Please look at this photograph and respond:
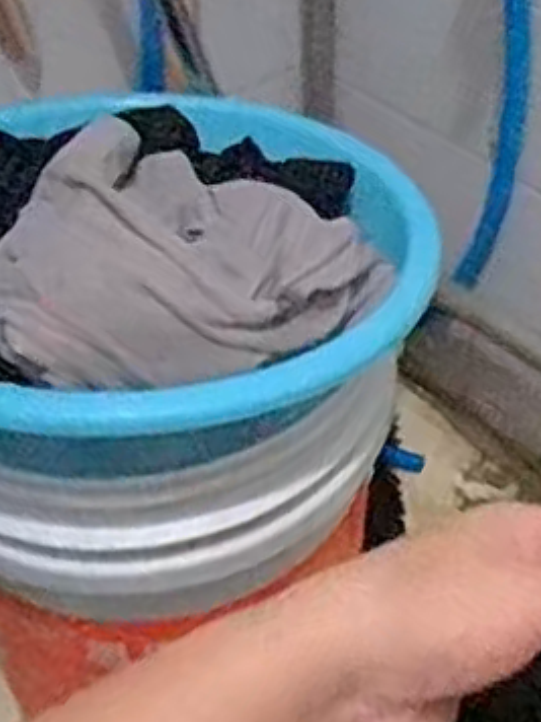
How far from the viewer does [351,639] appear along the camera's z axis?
332mm

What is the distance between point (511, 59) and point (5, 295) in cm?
42.4

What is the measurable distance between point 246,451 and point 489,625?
0.27 metres

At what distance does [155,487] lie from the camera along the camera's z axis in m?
0.60

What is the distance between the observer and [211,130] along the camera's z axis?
749mm

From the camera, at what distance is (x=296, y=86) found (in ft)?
3.24

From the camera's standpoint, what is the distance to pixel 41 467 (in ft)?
1.93

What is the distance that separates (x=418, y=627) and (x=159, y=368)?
0.753 ft

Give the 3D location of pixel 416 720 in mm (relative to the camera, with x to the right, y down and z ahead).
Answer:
(43, 102, 342)

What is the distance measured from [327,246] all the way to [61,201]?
0.14 m

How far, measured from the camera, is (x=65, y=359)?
521 millimetres

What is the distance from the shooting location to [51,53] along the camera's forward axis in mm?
838

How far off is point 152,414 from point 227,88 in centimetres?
48.7

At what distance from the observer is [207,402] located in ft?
1.77

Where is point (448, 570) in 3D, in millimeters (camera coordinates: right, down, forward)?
(52, 60, 337)

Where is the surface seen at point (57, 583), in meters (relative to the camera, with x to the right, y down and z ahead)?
(-0.110, 0.113, 0.631)

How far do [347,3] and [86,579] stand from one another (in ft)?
1.72

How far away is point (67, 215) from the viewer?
543 mm
